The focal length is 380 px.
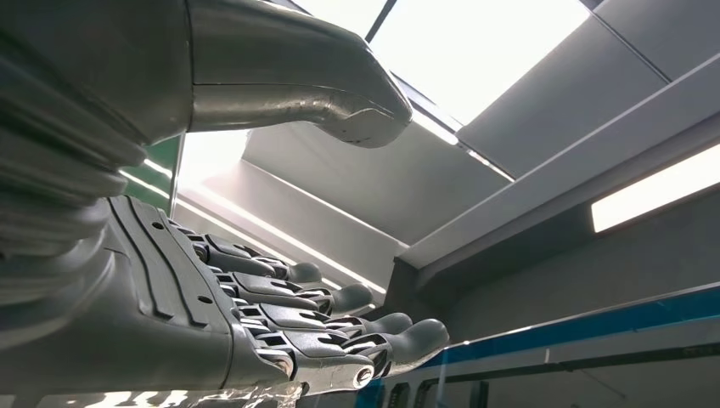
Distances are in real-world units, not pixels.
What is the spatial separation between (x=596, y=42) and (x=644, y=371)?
81.18 inches

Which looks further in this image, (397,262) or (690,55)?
(397,262)

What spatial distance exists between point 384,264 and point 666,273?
2.758 metres

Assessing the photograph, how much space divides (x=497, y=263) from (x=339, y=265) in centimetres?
173.9

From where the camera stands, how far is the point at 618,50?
2.396 meters

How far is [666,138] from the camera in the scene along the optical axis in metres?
2.495

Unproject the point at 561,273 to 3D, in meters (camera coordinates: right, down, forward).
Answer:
(1.765, 0.621, 3.321)

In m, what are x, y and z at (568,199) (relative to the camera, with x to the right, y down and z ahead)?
(1.686, -0.026, 3.069)

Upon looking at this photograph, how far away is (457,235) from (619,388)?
1935 millimetres

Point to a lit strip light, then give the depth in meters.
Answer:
[654,191], 1.759 meters

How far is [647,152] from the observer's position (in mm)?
2616

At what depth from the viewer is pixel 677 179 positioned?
1676 mm

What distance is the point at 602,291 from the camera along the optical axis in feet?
9.499

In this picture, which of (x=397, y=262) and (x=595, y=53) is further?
(x=397, y=262)

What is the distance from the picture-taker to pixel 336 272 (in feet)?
14.402

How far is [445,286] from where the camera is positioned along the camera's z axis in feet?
14.792

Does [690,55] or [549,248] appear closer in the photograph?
[690,55]

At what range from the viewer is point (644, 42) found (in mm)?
2311
